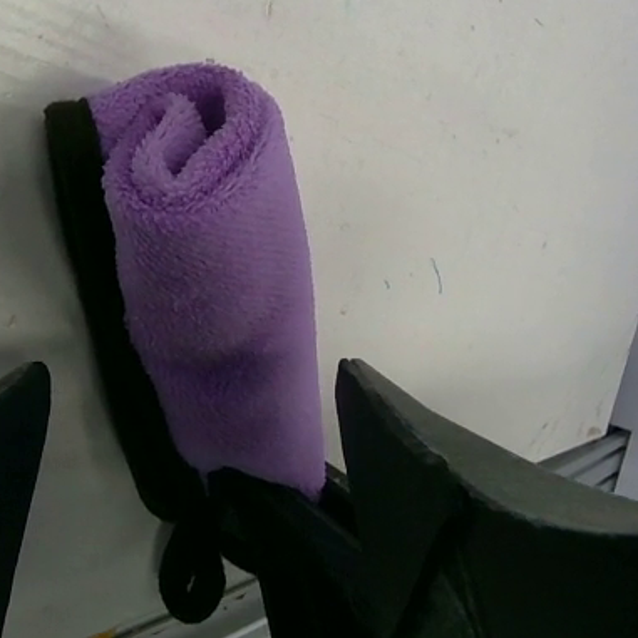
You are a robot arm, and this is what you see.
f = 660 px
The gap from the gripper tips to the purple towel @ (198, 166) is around 47 mm.
